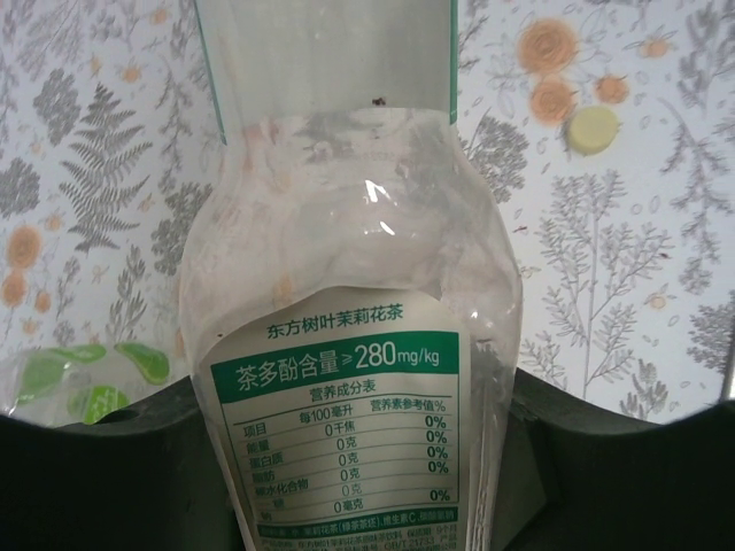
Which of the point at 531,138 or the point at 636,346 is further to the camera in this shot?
the point at 531,138

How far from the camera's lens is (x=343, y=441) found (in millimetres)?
76

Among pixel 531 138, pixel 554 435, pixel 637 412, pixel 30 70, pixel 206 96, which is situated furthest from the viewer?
pixel 30 70

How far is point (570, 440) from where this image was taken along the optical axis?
6.0cm

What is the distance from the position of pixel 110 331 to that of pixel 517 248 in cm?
34.5

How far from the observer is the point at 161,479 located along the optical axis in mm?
62

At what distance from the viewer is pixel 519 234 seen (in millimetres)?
313

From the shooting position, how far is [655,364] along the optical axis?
0.287m

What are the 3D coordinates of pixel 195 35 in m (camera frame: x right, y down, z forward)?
(-0.148, -0.213, 0.393)

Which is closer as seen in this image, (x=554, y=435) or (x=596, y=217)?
(x=554, y=435)

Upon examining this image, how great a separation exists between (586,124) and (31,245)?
0.485m

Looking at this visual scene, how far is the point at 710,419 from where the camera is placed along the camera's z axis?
0.040m

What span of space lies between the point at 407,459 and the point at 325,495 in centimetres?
1.5

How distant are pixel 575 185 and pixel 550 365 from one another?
0.408 feet

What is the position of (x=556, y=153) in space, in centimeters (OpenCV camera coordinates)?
(13.5, -8.6, 31.1)

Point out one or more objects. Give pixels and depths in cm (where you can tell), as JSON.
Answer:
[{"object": "yellow cap", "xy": [594, 129], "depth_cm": 29.9}, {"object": "slim bottle", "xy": [357, 288]}]

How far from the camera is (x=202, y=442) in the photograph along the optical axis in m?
0.073

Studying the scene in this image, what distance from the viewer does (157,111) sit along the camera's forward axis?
0.397m
